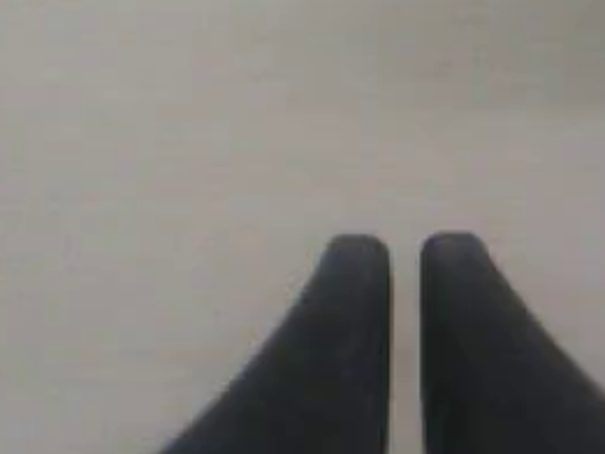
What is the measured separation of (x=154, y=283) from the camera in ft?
1.331

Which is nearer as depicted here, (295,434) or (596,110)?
(295,434)

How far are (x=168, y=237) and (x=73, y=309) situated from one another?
1.65 inches

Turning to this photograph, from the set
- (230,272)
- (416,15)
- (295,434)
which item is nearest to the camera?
(295,434)

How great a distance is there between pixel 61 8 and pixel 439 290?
48.3 centimetres

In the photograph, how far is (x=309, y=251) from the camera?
407 millimetres

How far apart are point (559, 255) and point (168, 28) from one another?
0.234 meters

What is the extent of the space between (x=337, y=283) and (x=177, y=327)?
0.936 ft

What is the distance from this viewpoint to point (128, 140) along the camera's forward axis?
1.542ft

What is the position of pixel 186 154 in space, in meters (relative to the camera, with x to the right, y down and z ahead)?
(-0.046, -0.029, 0.458)

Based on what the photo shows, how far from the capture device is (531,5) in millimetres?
509

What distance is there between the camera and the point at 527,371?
0.089 meters

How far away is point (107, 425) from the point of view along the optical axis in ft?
1.193

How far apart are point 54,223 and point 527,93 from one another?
19.1cm

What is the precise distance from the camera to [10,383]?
38.2 cm

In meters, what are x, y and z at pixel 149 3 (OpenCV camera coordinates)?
(-0.075, -0.108, 0.553)

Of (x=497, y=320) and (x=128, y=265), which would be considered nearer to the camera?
(x=497, y=320)

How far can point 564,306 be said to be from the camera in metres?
0.371

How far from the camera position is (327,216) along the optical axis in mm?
419

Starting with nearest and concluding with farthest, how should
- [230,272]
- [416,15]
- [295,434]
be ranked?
[295,434] < [230,272] < [416,15]

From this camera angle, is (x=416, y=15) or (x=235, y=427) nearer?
(x=235, y=427)

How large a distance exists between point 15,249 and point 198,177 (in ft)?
0.229

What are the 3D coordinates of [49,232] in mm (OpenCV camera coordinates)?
(-91, 1, 433)
